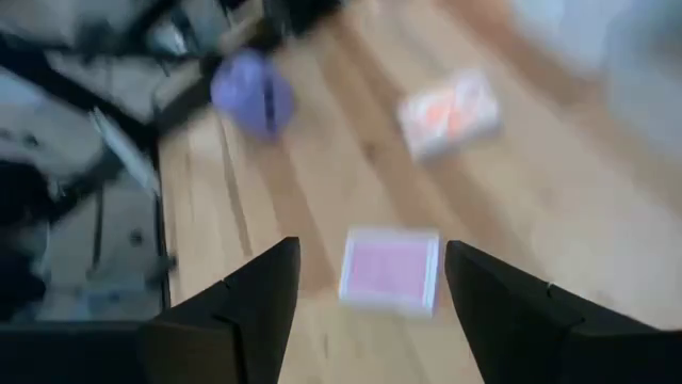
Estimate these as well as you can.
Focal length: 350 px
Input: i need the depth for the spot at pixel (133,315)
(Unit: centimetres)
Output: 173.6 centimetres
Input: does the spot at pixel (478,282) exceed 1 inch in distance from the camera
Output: yes
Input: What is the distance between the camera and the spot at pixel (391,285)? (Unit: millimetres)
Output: 311 millimetres
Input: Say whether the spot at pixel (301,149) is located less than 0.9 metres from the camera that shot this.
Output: yes
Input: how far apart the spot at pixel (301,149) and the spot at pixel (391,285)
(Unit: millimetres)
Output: 225 millimetres
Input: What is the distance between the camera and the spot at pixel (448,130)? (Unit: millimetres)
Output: 346 millimetres
